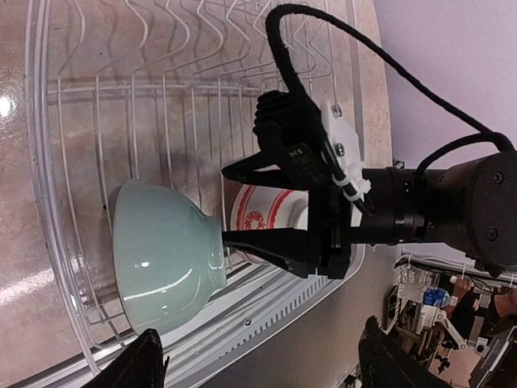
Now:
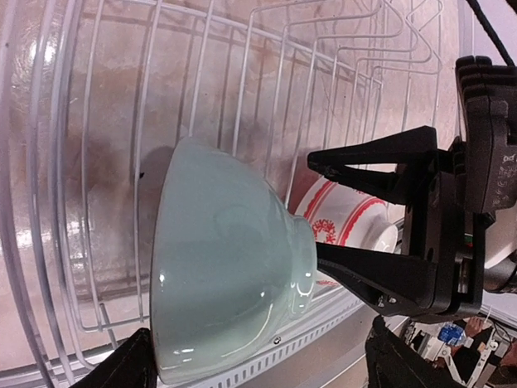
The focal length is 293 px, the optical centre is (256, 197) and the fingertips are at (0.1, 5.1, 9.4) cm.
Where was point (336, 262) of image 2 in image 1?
[244, 242]
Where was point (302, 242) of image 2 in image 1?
[209, 233]
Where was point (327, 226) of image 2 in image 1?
[256, 216]
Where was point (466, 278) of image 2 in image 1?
[339, 237]
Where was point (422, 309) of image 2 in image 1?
[307, 265]
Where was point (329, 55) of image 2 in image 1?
[234, 85]
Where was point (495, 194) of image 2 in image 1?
[308, 175]
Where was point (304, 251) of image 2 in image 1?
[211, 239]
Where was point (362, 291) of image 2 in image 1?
[275, 261]
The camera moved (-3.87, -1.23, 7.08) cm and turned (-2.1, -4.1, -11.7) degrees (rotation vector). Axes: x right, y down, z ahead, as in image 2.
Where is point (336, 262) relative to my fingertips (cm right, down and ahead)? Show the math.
Same point in image 1: (244, 242)
Lens distortion: small
With the camera's turn undone = (244, 242) rotated by (2.1, 4.1, 11.7) degrees = (257, 230)
Disparity in x = 257 - 336 = -79 px
Pixels from centre = 257 - 256 = 1 px
Depth = (focal length · move right - pixels from centre · move ahead) / disparity = (293 · (-3.87) - 1 · 7.08) / (-79) = (-1133.91 - 7.08) / (-79) = -1140.99 / (-79) = 14.4 cm
Right of the camera ≈ 4.1 cm
Down from the camera ≈ 3.3 cm
From the fingertips = (right, down, depth) - fingertips = (4.1, 3.3, 14.4) - (0.1, 5.1, 9.4) = (4.0, -1.8, 5.0) cm
Between the fingers? no
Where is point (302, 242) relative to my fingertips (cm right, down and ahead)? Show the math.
Same point in image 1: (209, 233)
Lens distortion: small
With the camera's turn undone = (209, 233) rotated by (2.1, 4.1, 11.7) degrees = (225, 214)
Disparity in x = 225 - 302 = -77 px
Pixels from centre = 225 - 256 = -31 px
Depth = (focal length · move right - pixels from centre · move ahead) / disparity = (293 · (-3.87) - (-31) · 7.08) / (-77) = (-1133.91 - (-219.48)) / (-77) = -914.43 / (-77) = 11.9 cm
Right of the camera = (x - centre x) · depth / focal length = (302 - 256) · 11.9 / 293 = 1.9 cm
Down from the camera = (y - centre y) · depth / focal length = (242 - 197) · 11.9 / 293 = 1.8 cm
From the fingertips = (right, down, depth) - fingertips = (1.9, 1.8, 11.9) - (0.1, 5.1, 9.4) = (1.8, -3.3, 2.5) cm
Between the fingers? no
